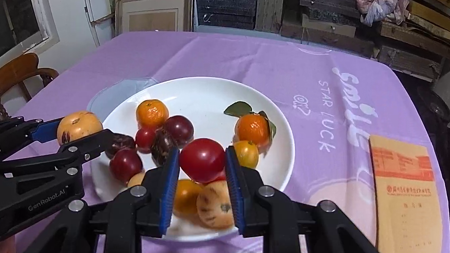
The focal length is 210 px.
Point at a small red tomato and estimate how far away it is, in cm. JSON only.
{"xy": [201, 160], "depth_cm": 11.1}
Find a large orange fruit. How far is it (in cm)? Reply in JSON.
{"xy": [151, 113], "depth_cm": 27.4}
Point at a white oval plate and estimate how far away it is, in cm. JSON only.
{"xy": [199, 98], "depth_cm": 33.6}
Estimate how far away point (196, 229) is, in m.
0.170
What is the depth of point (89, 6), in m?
1.212
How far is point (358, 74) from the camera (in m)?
0.392
